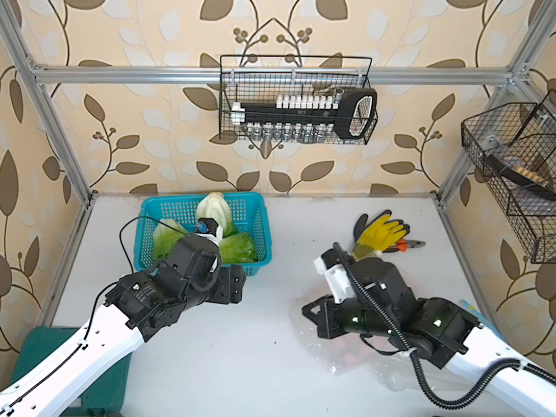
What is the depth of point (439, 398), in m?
0.46
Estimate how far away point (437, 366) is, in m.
0.51
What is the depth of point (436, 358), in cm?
49.2
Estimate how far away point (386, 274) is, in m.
0.53
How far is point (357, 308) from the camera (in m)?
0.60
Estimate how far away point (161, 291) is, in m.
0.51
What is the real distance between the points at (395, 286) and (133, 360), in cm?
64.4
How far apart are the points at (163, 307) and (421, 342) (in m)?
0.34
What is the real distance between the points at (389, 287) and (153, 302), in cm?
32.4
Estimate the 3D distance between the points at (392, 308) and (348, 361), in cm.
32.5
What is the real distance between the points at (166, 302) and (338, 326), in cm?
30.0
